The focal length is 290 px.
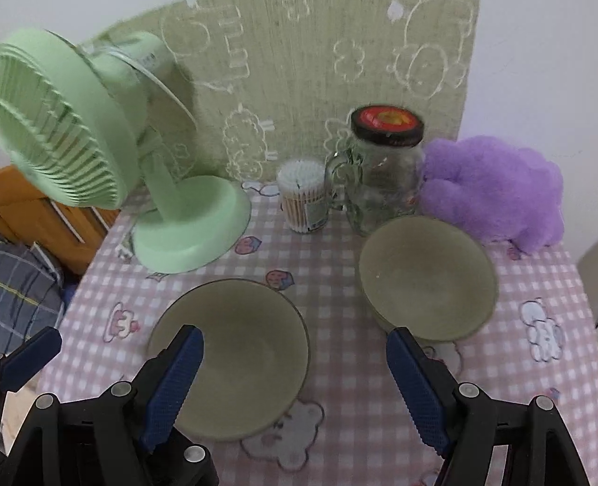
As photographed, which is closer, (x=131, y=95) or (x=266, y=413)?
(x=266, y=413)

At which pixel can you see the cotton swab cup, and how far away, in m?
[304, 200], 0.314 m

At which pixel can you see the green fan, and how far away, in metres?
[75,144], 0.146 metres

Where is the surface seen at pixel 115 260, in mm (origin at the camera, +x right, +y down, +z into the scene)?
(-259, 22, 351)

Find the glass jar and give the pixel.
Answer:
[384, 167]

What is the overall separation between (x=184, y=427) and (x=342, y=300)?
0.19 meters

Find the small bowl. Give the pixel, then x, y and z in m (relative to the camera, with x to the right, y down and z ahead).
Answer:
[428, 280], at (0.125, 0.035, 0.257)

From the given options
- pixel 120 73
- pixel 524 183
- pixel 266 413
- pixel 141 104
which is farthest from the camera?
pixel 524 183

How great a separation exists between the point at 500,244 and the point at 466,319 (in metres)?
0.18

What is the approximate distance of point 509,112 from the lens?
274 mm

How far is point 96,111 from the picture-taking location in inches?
5.47

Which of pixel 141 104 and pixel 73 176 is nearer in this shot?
pixel 73 176

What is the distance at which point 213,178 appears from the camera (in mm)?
410

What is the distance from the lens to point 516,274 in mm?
282

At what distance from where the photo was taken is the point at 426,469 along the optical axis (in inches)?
6.68

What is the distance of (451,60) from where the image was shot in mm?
250

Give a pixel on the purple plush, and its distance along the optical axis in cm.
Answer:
[491,186], 27.8 cm

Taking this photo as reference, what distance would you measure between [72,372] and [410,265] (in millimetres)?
401

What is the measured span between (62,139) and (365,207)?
28.3cm

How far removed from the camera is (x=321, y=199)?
1.041 feet

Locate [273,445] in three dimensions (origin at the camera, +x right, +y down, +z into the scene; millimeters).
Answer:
(-21, 170, 200)

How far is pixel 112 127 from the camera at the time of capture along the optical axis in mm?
156
